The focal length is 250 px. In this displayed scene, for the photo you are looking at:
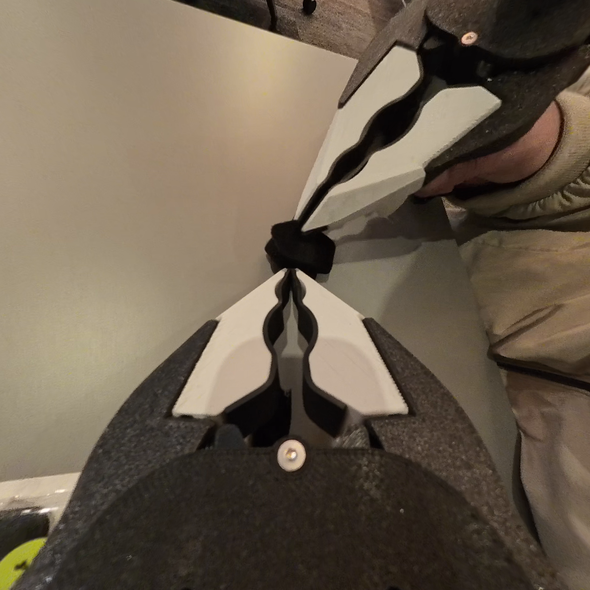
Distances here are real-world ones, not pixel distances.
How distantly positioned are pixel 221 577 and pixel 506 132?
164mm

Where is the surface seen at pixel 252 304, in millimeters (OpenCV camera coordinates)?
(-18, 4, 104)

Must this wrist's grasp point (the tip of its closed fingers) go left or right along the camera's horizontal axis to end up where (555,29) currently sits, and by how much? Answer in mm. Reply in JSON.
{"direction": "right", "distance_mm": 106}

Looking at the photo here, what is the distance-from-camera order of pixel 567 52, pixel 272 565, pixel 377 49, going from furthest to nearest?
pixel 377 49 → pixel 567 52 → pixel 272 565

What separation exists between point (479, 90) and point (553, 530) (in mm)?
264

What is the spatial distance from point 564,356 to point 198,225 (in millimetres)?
265

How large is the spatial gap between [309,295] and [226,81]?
0.198m

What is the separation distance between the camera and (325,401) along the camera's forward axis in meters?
0.069

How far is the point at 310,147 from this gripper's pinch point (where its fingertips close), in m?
0.125

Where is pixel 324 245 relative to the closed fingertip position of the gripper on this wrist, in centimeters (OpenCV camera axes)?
(1.9, -1.6, 0.2)

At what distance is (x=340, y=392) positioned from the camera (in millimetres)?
69

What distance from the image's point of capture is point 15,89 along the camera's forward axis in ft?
0.461

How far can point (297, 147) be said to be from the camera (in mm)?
204

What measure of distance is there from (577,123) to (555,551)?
0.281m

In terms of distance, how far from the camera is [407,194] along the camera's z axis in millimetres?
127

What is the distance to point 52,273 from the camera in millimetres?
125

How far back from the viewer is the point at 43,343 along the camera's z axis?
11.8 centimetres

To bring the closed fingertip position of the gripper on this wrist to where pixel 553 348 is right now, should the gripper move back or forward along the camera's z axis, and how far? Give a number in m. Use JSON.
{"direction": "forward", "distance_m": 0.023}

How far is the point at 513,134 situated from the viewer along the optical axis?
0.348ft

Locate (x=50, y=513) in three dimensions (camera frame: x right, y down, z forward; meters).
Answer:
(-0.102, 0.091, 0.104)

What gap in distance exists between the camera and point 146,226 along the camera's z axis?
14.7cm

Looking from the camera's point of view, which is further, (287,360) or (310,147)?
(310,147)

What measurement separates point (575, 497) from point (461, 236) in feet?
0.689

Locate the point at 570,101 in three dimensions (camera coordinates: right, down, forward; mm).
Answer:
(182, -128, 164)

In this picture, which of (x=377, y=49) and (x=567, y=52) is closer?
(x=567, y=52)

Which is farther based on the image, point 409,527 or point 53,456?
point 53,456

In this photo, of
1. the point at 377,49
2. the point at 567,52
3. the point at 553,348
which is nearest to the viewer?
the point at 567,52
